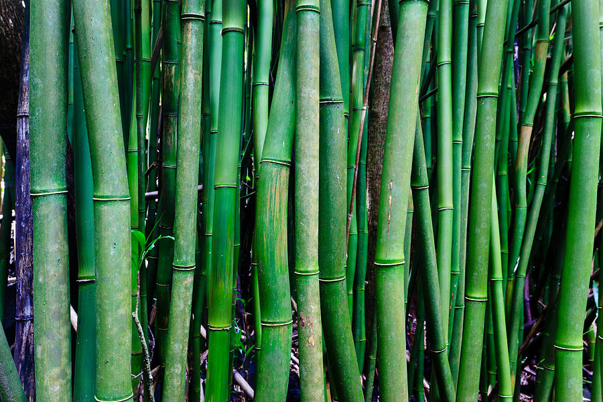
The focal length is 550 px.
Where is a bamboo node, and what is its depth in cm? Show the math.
Pixel: (48, 193)
Edge pixels: (30, 195), (66, 191)
Size in the image = sqrt((66 - 30)^2 + (195 - 191)^2) = 36 px
Physical size: about 7.5 cm
Distance from the camera = focal length * physical size / size in the image = 550 * 7.5 / 36 = 114.6 cm
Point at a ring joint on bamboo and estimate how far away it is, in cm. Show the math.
Pixel: (111, 199)
Edge pixels: (92, 199), (129, 199)
Size in the image = 129 - 92 = 37 px
Physical size: about 7.5 cm
Distance from the camera = focal length * physical size / size in the image = 550 * 7.5 / 37 = 111.5 cm
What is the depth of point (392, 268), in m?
1.26
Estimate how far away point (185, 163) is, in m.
1.24
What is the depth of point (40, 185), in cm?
113.8
